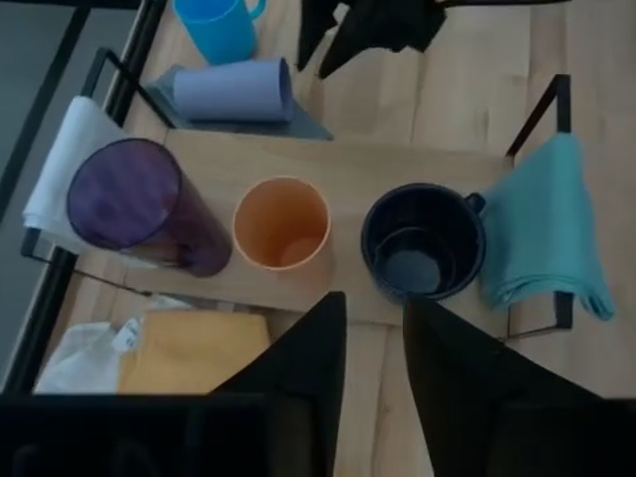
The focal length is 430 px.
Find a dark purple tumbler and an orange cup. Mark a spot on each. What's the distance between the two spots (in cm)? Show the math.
Dark purple tumbler: at (141, 213), depth: about 36.7 cm
Orange cup: at (281, 217), depth: about 39.0 cm
Difference in the image plane: about 11.8 cm
Depth difference = 39.0 - 36.7 = 2.3 cm
Straight-line distance = sqrt(difference in the image plane^2 + depth difference^2) = sqrt(11.8^2 + 2.3^2) = 12.0 cm
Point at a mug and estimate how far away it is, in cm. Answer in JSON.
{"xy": [216, 20], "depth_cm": 51.5}
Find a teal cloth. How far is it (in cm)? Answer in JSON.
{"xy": [538, 211], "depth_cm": 32.2}
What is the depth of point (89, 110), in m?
0.36
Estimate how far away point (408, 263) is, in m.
0.44
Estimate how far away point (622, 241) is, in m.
0.47
